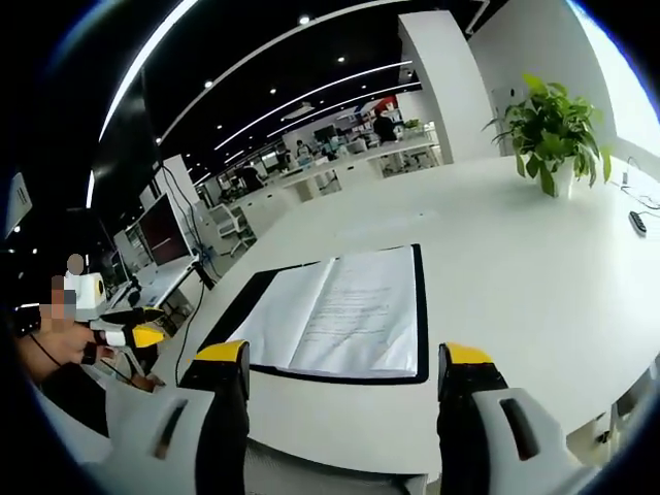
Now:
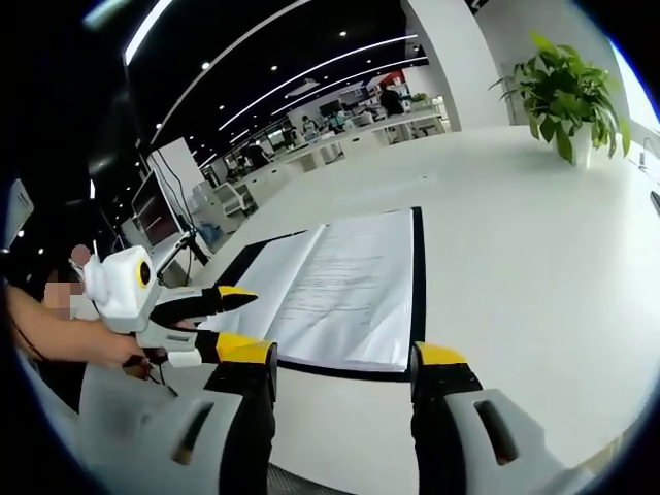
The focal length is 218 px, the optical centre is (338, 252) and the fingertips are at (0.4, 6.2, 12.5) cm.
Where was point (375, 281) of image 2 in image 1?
[386, 308]
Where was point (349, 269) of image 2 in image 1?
[363, 299]
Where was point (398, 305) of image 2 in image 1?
[407, 327]
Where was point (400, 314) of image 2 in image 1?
[409, 333]
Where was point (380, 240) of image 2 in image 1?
[387, 274]
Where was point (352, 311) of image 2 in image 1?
[369, 333]
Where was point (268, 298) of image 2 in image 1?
[291, 324]
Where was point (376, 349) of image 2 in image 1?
[394, 360]
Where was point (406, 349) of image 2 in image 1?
[416, 359]
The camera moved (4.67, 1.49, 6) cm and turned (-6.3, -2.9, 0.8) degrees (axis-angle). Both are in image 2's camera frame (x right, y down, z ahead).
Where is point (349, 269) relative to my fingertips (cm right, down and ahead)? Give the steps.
Same point in image 1: (363, 299)
Lens distortion: small
Without the rotation = (363, 299) rotated by (6.3, 2.9, -0.8) degrees = (374, 274)
Parallax in x = 374 - 349 = 25 px
Pixels from centre = 374 - 338 = 36 px
Depth = (focal length * move right - pixels from centre * move ahead) / parallax = (218 * 4.67 - 36 * 6) / 25 = (1018.06 - 216) / 25 = 802.06 / 25 = 32.1 cm
Right of the camera ~ 1.5 cm
Down from the camera ~ 2.6 cm
From the fingertips = (right, down, depth) - fingertips = (1.5, 2.6, 32.1) - (0.4, 6.2, 12.5) = (1.1, -3.6, 19.6) cm
Between the fingers? no
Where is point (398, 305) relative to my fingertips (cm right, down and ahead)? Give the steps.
Same point in image 1: (407, 327)
Lens distortion: too large to triangulate
Depth ~ 22.0 cm
Right of the camera ~ 6.3 cm
Down from the camera ~ 5.7 cm
From the fingertips = (right, down, depth) - fingertips = (6.3, 5.7, 22.0) - (0.4, 6.2, 12.5) = (5.9, -0.5, 9.5) cm
Between the fingers? no
